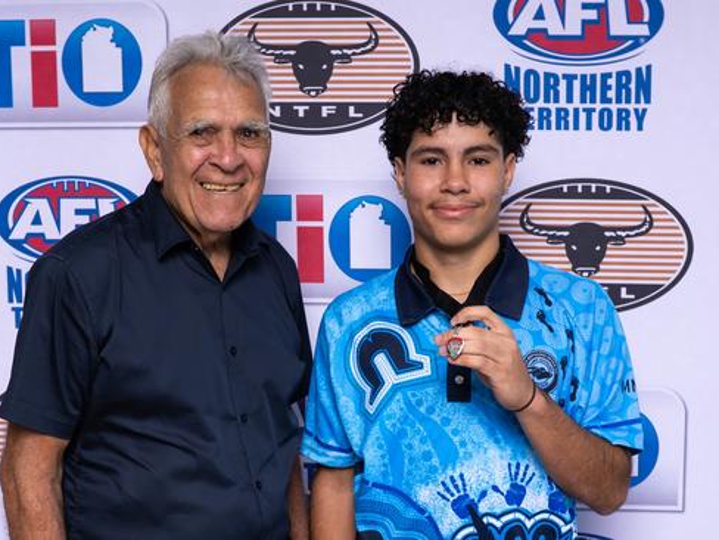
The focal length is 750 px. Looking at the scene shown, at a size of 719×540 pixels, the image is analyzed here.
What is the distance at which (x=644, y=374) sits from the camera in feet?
5.03

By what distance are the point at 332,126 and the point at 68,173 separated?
1.81 feet

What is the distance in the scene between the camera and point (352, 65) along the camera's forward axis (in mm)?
1501

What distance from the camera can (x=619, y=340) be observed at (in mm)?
1128

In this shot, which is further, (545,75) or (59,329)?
(545,75)

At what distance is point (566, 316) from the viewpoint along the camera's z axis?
1114 millimetres

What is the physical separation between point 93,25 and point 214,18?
0.80 feet

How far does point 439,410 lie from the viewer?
1096 mm

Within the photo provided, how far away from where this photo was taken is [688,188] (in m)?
1.49

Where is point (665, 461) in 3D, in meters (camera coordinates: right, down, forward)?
(0.63, 0.39, 1.56)

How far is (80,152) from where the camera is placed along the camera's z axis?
5.05ft

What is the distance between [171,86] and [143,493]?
0.59m

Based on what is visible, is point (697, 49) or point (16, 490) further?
point (697, 49)

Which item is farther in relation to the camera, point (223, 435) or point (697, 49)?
point (697, 49)

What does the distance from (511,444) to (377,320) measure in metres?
0.27

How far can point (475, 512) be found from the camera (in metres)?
1.06

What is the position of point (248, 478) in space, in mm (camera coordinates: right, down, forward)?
(-167, 312, 1124)

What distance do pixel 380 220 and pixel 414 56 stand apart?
0.33 meters

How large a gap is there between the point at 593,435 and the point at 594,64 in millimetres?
771

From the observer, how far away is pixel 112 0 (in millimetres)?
1506

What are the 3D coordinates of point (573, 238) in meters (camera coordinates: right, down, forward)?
(0.43, -0.06, 1.52)
